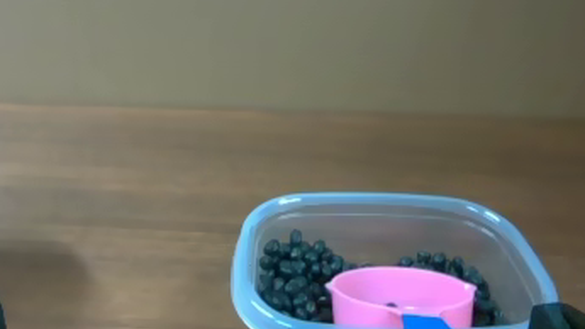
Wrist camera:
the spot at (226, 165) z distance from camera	519 millimetres
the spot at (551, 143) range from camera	592 millimetres
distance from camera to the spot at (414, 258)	354 millimetres
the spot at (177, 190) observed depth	477 millimetres
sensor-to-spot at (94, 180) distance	484 millimetres
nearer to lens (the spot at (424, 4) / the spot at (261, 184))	the spot at (261, 184)
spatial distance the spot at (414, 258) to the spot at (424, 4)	326 millimetres
